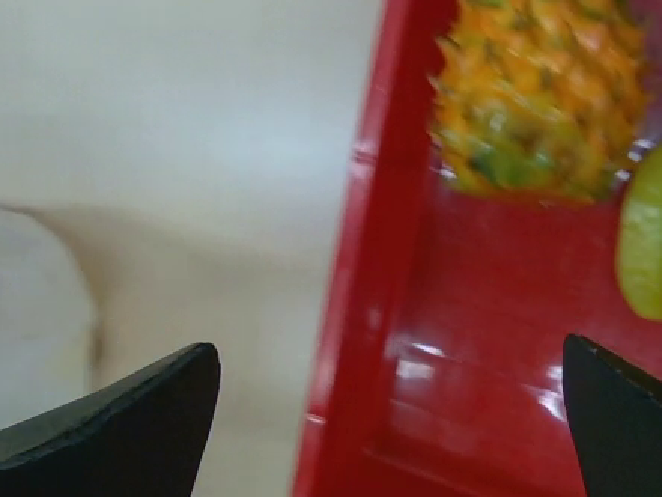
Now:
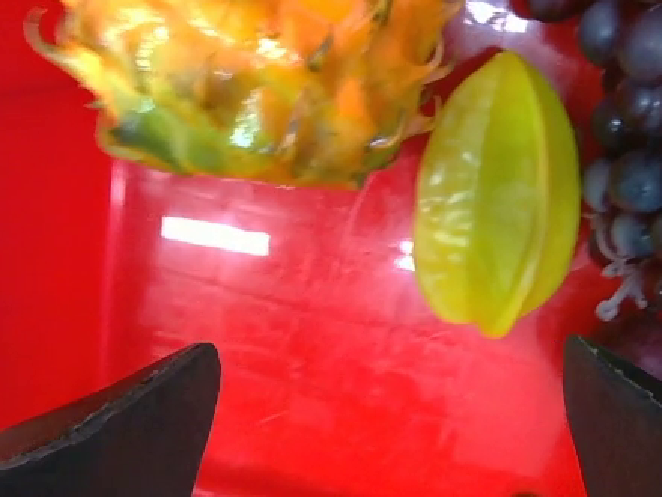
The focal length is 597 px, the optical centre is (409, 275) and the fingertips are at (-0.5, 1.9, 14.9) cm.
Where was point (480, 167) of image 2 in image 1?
out of view
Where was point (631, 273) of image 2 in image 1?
out of view
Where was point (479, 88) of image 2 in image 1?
out of view
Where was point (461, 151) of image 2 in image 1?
[652, 191]
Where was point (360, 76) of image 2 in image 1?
[602, 128]
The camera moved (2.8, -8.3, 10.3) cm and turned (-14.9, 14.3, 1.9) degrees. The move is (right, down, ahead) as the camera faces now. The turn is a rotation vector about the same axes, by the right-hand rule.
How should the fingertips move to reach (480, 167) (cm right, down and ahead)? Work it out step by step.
In image 1: out of view, so can't triangulate
Depth ~ 19.2 cm
Right of the camera = (x - centre x) * depth / focal length = (480 - 409) * 19.2 / 597 = 2.3 cm
Down from the camera = (y - centre y) * depth / focal length = (167 - 275) * 19.2 / 597 = -3.5 cm
Offset = (right, down, depth) - fingertips = (2.3, -3.5, 19.2) - (-0.5, 1.9, 14.9) = (2.8, -5.4, 4.3) cm
Between the fingers? no
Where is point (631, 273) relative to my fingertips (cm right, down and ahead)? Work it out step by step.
In image 1: out of view, so can't triangulate
Depth ~ 21.8 cm
Right of the camera = (x - centre x) * depth / focal length = (631 - 409) * 21.8 / 597 = 8.1 cm
Down from the camera = (y - centre y) * depth / focal length = (273 - 275) * 21.8 / 597 = -0.1 cm
Offset = (right, down, depth) - fingertips = (8.1, -0.1, 21.8) - (-0.5, 1.9, 14.9) = (8.6, -2.0, 6.9) cm
Between the fingers? no
